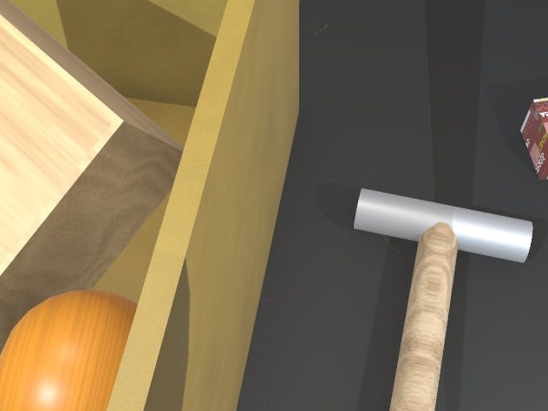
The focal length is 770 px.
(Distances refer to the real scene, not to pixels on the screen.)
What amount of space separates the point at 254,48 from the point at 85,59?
0.241m

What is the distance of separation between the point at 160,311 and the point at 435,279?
0.254m

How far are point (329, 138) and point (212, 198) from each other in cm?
27.0

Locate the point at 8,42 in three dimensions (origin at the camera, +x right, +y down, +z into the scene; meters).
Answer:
(-0.143, -0.088, 0.422)

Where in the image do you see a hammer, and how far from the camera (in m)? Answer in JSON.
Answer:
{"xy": [433, 280], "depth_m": 0.463}

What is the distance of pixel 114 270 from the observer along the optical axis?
497mm

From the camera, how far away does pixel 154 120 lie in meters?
0.556

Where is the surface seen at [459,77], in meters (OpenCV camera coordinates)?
(0.140, -0.096, 0.576)

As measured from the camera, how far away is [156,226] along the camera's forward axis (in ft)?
1.681

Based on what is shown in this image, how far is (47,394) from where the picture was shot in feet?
0.974

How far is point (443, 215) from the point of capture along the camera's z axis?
484 millimetres

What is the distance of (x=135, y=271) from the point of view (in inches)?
19.53

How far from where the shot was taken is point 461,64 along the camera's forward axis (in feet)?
1.911

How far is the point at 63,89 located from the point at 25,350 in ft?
0.518

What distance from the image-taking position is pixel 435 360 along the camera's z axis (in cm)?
44.1
